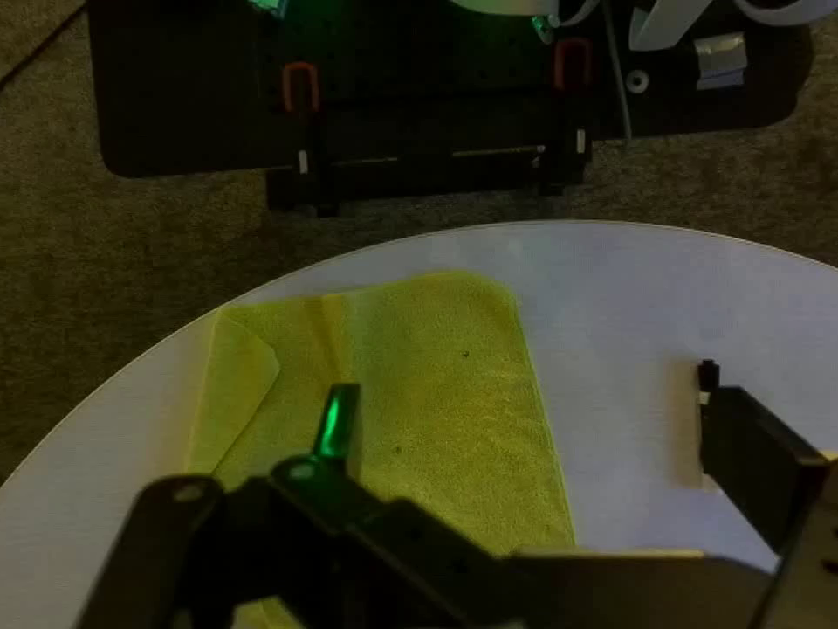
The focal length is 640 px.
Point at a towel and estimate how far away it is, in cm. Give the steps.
Position in the image: (416, 337)
Edge pixels: (209, 357), (547, 427)
Size in pixels = sqrt((547 - 209)**2 + (427 - 357)**2) = 345 px
Real size ~ 31.8 cm
Depth = focal length * real size / size in pixels = 640 * 31.8 / 345 = 59.0 cm
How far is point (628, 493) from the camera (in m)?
0.593
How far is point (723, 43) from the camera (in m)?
0.553
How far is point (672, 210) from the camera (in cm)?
124.2
